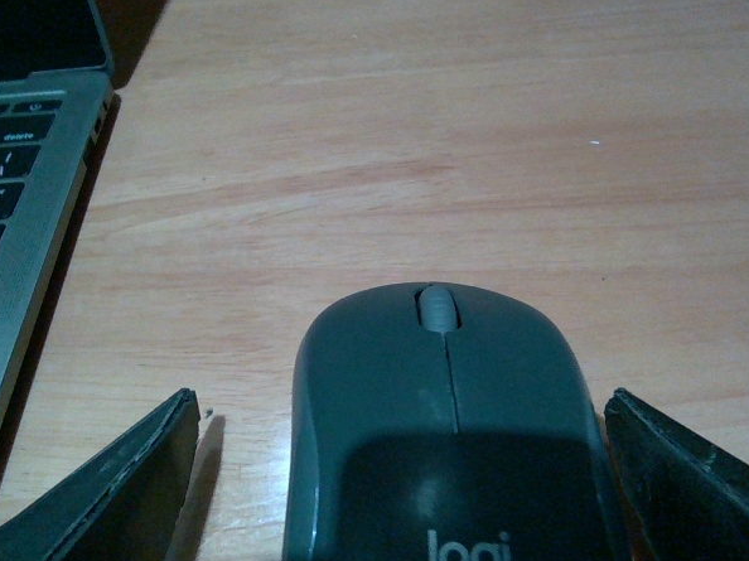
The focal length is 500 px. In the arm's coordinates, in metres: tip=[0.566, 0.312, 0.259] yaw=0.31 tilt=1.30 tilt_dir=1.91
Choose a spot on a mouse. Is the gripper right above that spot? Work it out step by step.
Mouse: pixel (453, 441)
Where the gripper would land: (396, 409)
Error right in the picture ~ 0.008 m
Error up in the picture ~ -0.013 m
Picture right, in the arm's axes = (cos(yaw), sin(yaw)) = (cos(0.31), sin(0.31)) = (0.952, 0.305)
Picture up, in the arm's axes = (-sin(yaw), cos(yaw)) = (-0.305, 0.952)
Move = error right * picture right + error up * picture up = 0.008 * (0.952, 0.305) + (-0.013) * (-0.305, 0.952) = (0.012, -0.010) m
Goal = tip + move = (0.566, 0.312) + (0.012, -0.010) = (0.578, 0.302) m
Distance to move = sqrt(0.012**2 + (-0.010)**2) = 0.016 m
Lined up (within 0.02 m)? 0.016 < 0.02, so yes
